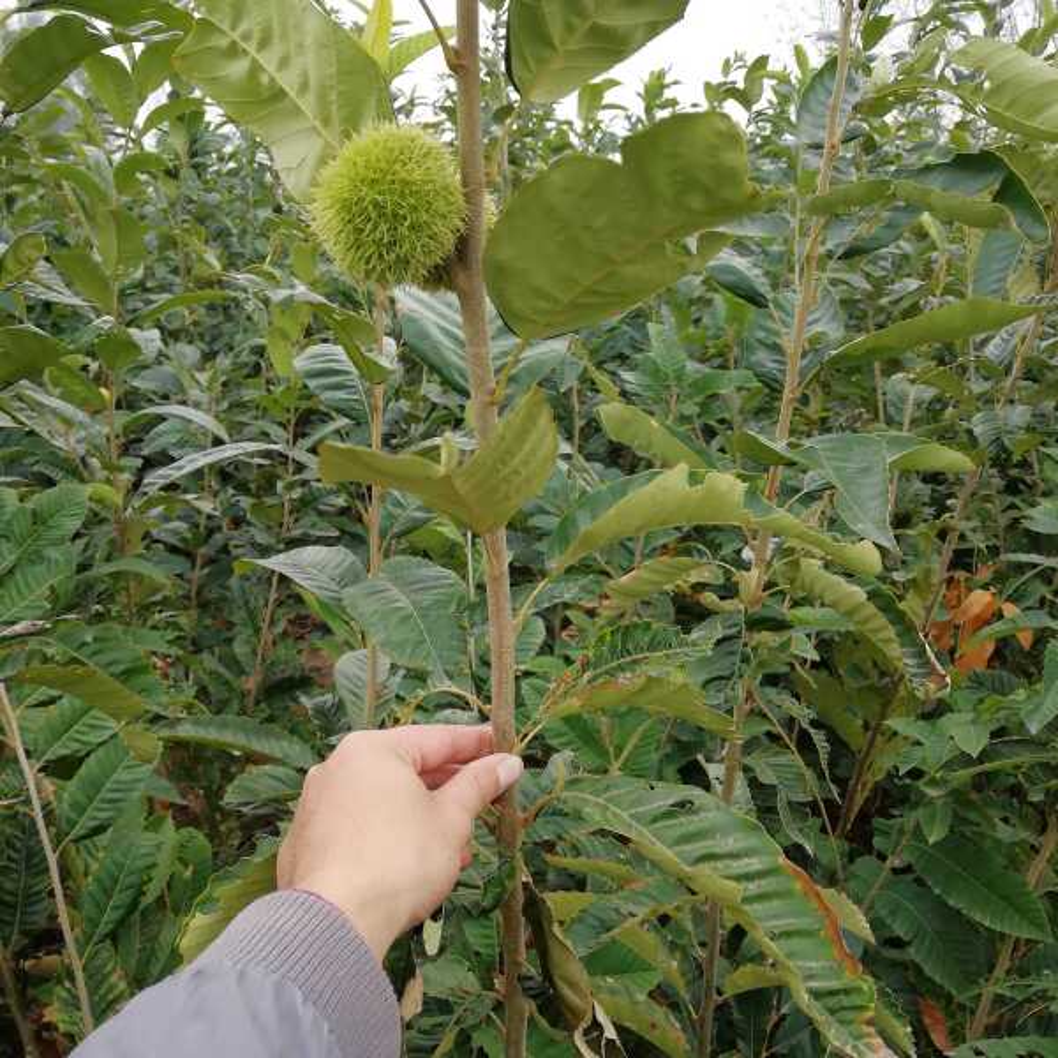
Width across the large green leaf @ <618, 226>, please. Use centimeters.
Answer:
7.0 cm
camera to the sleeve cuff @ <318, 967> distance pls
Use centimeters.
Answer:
70.3 cm
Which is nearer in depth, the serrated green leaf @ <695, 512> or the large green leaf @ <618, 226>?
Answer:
The large green leaf
